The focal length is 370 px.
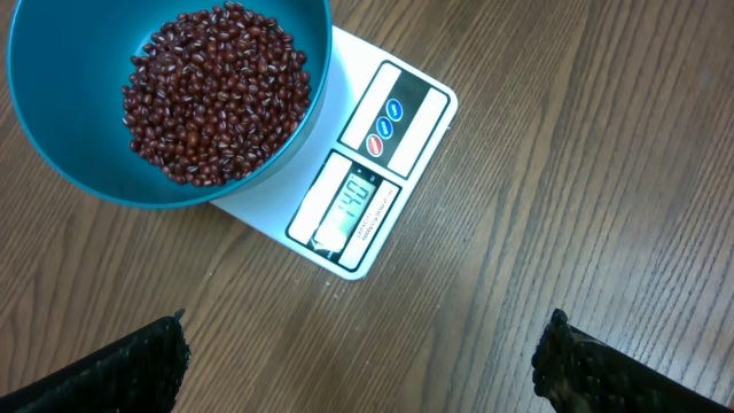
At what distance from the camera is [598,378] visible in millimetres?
75

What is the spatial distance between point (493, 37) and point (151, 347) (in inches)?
11.51

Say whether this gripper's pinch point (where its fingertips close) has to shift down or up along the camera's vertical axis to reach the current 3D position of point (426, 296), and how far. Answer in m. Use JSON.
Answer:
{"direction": "down", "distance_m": 0.029}

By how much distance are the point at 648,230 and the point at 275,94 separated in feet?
0.894

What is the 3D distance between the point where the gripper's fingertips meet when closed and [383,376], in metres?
0.185

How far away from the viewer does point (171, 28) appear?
241 millimetres

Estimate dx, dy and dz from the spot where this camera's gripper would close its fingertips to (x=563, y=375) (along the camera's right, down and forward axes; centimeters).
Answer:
(4.7, 0.7, -0.7)

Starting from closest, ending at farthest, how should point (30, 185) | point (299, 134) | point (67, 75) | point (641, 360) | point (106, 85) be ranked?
point (299, 134)
point (67, 75)
point (106, 85)
point (641, 360)
point (30, 185)

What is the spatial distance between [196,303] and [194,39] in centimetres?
18.1

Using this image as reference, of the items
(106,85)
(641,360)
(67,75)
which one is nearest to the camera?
(67,75)

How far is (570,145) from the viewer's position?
270 mm

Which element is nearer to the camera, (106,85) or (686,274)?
(106,85)

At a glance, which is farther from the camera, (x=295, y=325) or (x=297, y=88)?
(x=295, y=325)

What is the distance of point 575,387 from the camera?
83 millimetres

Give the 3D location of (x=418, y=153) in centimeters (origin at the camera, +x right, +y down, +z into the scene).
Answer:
(3.4, -3.8, 26.0)

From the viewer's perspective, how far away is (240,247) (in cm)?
27.4

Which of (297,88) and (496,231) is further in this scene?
(496,231)

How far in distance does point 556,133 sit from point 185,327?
0.306 meters

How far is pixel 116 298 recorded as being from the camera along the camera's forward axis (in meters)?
0.275

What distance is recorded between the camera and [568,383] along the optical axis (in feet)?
0.282

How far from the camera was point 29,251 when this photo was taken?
0.283 metres

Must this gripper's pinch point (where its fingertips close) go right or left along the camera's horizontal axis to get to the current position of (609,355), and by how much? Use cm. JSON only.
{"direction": "right", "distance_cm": 4.9}

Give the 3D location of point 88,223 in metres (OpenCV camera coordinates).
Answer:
(-0.215, 0.012, 0.283)

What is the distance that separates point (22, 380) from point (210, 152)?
0.759 ft

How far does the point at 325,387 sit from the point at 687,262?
0.882 ft

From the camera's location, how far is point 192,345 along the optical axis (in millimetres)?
268

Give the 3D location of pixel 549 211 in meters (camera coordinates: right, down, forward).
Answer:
(0.130, 0.003, 0.266)
